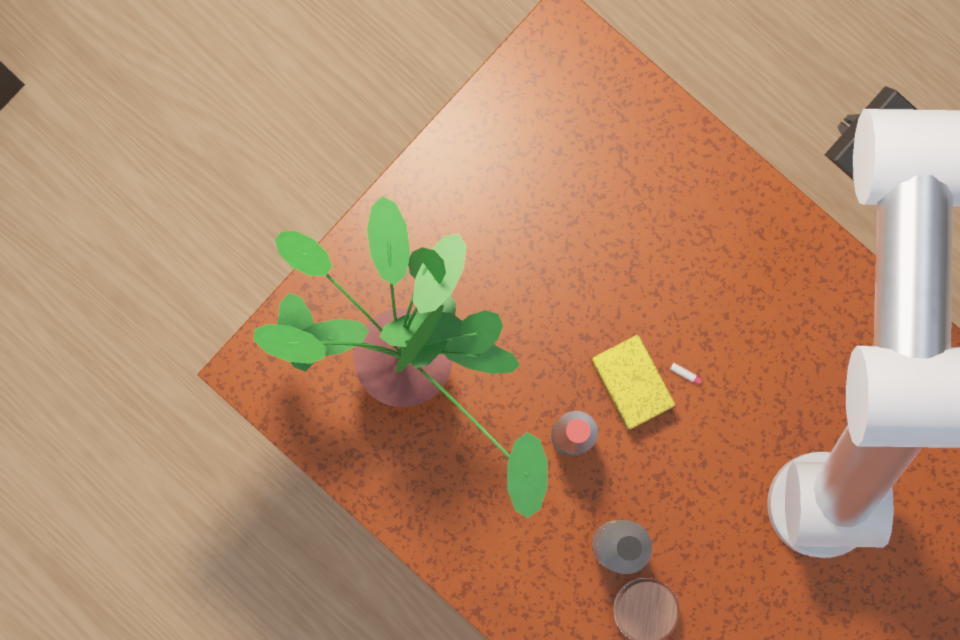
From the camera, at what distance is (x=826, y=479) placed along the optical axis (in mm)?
2017

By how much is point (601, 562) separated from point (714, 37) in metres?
1.153

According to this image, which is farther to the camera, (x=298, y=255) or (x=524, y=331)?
(x=524, y=331)

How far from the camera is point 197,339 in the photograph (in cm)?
288.6

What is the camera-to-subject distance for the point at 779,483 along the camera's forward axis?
221.7cm

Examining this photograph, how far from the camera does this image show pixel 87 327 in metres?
2.888

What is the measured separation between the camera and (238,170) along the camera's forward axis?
2920 millimetres

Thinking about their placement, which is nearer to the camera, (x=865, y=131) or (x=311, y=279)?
(x=865, y=131)

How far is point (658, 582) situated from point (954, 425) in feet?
1.903

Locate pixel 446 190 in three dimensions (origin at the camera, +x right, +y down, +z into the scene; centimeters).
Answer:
(-4.6, -17.7, 229.4)

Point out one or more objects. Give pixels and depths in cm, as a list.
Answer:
- bottle (574, 433): 211.4 cm
- can (646, 610): 219.8 cm

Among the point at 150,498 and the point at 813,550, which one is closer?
the point at 813,550

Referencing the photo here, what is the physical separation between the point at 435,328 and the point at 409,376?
194 millimetres

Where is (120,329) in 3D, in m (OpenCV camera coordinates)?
(-0.617, 0.016, 2.887)

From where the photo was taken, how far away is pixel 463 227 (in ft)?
7.508

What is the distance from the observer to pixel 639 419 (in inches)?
87.52

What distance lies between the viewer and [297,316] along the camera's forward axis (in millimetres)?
2075

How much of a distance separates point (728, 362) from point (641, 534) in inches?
11.89
